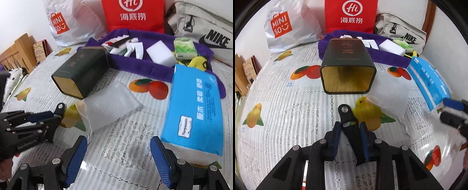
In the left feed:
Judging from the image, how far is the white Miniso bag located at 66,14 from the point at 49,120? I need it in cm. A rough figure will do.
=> 38 centimeters
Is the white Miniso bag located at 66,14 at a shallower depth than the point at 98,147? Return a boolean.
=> False
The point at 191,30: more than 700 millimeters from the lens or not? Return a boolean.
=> False
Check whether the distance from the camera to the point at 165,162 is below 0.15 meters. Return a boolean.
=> True
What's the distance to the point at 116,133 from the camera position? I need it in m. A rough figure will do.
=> 0.18 meters
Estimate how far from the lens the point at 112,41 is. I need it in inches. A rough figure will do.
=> 13 inches
